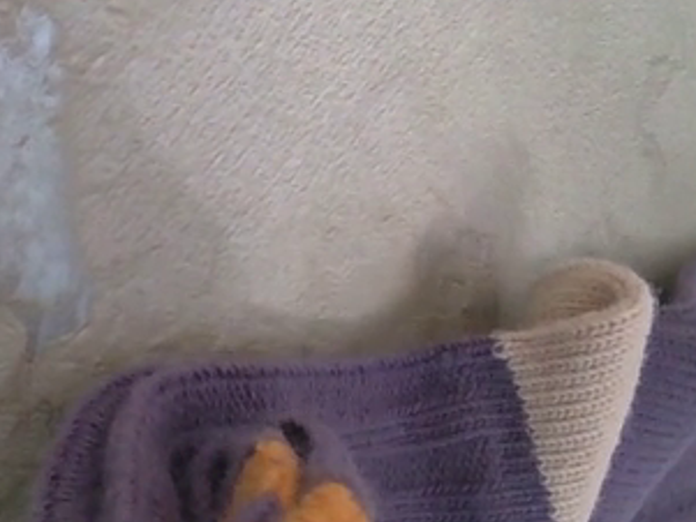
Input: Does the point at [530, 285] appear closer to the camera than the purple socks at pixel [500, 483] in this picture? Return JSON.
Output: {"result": false}
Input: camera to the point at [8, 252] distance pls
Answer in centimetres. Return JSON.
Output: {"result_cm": 9.2}
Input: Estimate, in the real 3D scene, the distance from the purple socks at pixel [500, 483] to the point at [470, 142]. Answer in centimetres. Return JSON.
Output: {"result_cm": 5.0}
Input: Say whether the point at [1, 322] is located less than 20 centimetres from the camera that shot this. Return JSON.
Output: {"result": true}
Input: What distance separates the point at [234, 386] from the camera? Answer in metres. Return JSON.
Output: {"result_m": 0.105}
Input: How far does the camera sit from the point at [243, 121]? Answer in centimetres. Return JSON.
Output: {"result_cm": 11.0}
